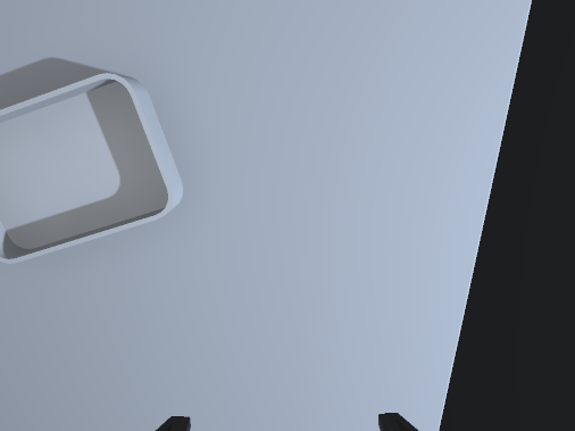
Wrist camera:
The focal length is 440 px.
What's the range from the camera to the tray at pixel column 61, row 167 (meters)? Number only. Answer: 0.357
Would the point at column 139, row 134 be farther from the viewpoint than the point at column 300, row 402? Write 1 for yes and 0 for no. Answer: 0
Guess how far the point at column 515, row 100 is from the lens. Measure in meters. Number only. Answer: 0.691
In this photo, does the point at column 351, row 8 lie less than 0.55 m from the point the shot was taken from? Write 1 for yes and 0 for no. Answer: 1
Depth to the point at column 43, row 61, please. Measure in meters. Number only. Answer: 0.341
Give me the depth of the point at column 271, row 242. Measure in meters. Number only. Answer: 0.370
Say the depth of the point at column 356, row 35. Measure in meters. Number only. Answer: 0.330
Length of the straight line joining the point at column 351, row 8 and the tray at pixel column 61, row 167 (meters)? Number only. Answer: 0.258
